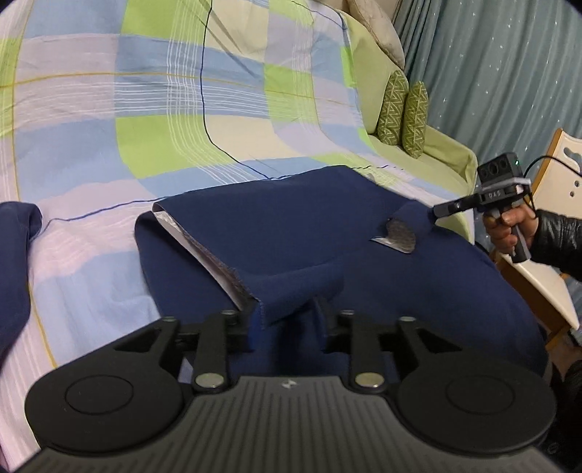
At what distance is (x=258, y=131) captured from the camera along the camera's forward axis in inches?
21.11

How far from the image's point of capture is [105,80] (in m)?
0.284

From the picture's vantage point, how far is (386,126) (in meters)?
1.141

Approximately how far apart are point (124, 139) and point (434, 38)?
1.809 m

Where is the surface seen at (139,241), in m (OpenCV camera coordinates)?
(-0.125, 0.003, 0.198)

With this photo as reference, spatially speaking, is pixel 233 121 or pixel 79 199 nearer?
pixel 79 199

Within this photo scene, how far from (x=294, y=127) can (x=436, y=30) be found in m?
1.482

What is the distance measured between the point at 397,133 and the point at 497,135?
2.595ft

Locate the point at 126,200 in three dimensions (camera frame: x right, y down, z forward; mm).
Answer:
(-179, -41, 255)

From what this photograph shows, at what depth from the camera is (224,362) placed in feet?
0.220

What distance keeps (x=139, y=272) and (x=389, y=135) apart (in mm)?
1242

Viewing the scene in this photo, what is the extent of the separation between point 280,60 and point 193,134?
0.308 m

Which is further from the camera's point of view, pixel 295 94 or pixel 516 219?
pixel 295 94

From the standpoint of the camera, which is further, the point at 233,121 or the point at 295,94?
the point at 295,94

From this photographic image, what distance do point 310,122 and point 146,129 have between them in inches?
16.63

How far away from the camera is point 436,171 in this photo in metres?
1.107

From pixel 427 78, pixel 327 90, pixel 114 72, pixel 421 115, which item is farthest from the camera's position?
pixel 427 78

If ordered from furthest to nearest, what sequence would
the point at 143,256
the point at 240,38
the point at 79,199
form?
1. the point at 240,38
2. the point at 79,199
3. the point at 143,256

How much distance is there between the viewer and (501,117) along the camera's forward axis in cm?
117.5

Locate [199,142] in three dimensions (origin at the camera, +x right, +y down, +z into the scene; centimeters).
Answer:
(-16.0, -16.7, 43.5)

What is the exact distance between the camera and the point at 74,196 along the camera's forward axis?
9.21 inches

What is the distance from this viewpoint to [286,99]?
1.955ft

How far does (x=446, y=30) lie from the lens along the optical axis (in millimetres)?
1112
